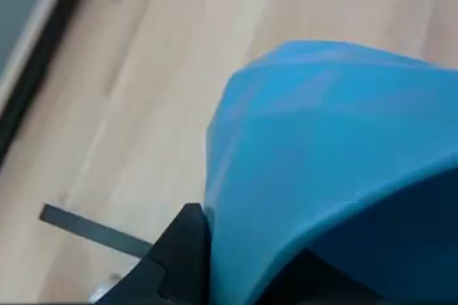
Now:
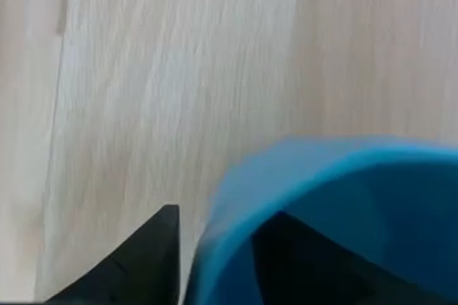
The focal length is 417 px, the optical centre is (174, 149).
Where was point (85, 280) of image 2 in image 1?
on the gripper
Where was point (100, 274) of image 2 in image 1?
on the gripper
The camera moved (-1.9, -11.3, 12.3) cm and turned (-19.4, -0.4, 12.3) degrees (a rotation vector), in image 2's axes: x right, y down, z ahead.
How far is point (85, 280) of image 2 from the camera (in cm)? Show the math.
In image 1: it moves with the camera, so can't triangulate
Depth ≈ 6.6 cm
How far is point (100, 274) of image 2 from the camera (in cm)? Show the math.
In image 1: it moves with the camera, so can't triangulate
Depth ≈ 6.7 cm
